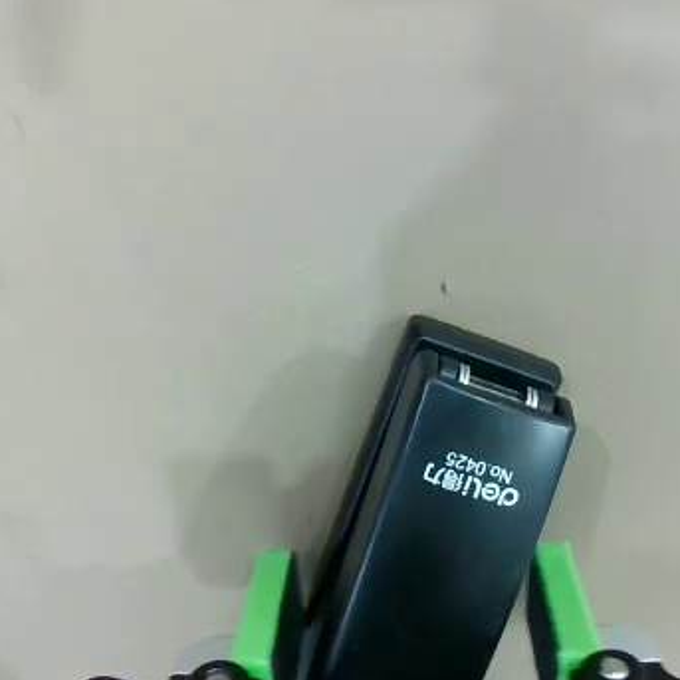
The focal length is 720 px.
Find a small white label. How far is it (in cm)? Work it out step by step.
Position in the image: (466, 476)
Edge pixels: (427, 464), (518, 492)
Size in the image = √((518 - 427)² + (492 - 464)²) = 95 px
Actual size ≈ 1.6 cm
Distance = focal length · actual size / size in the image = 720 · 1.6 / 95 = 12.1 cm
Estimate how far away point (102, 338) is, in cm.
14.4
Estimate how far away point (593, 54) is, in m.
0.12
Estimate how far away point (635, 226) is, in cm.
13.5
